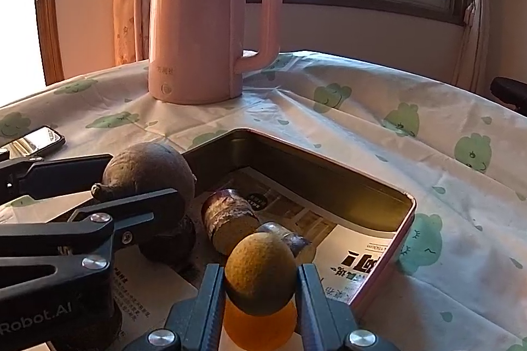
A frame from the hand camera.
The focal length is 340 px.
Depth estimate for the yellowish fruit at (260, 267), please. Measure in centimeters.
Depth: 10.7 cm.
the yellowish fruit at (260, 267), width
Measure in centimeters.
Roughly 2.4 cm.
